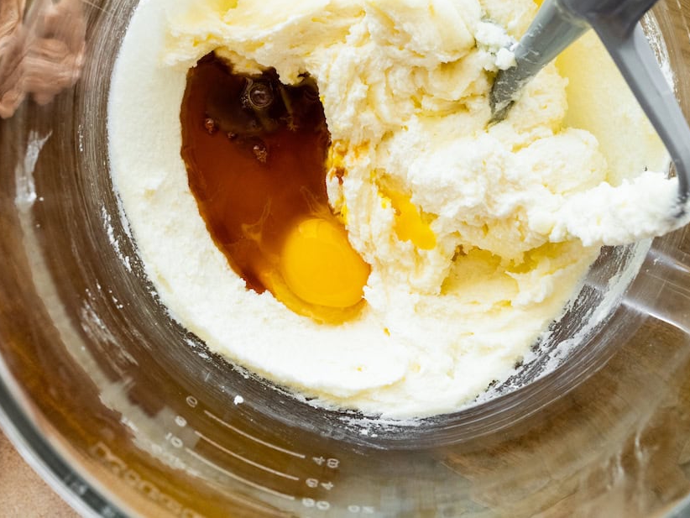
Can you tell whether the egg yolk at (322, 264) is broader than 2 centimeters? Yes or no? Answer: Yes
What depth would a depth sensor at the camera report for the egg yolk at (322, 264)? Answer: 43.8 centimeters
